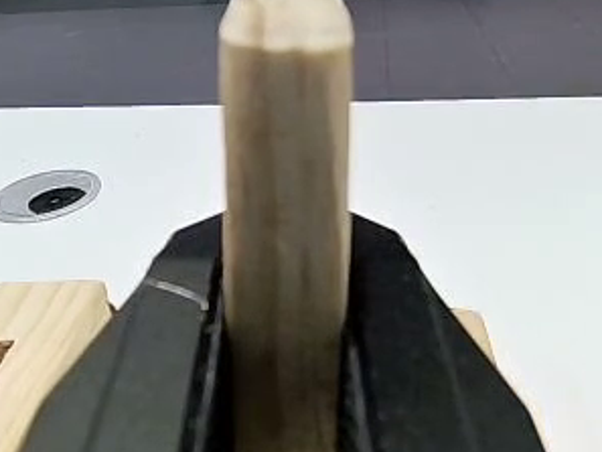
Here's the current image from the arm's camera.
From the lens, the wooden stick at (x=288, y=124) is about 6.2 cm away.
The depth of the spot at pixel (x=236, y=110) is 6.1 cm.
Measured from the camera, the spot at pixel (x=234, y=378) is 7.1 cm away.
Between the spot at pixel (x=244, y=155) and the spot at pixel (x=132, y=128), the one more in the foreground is the spot at pixel (x=244, y=155).
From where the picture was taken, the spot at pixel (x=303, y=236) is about 6.5 cm away.
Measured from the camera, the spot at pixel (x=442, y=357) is 6.4 cm away.
